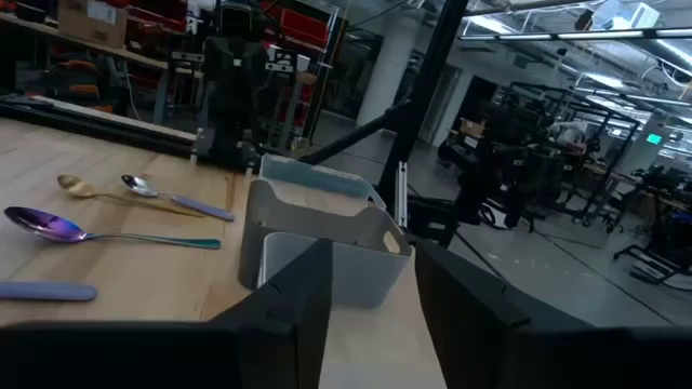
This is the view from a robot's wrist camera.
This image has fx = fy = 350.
Which side edge, left or right, would the purple-blue spoon @ [41, 223] leave the frame through if it took the shortest horizontal path out? Answer in JSON. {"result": "left"}
Hauling the teal handle @ [202, 243] over to the purple-blue spoon @ [41, 223], which side of the teal handle @ [202, 243] is the trailing side, left or right? Answer in JSON. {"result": "right"}
If a rail moved the gripper sideways until it reached the teal handle @ [202, 243], would it carry the gripper right or left in the camera image? Answer in JSON. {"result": "left"}
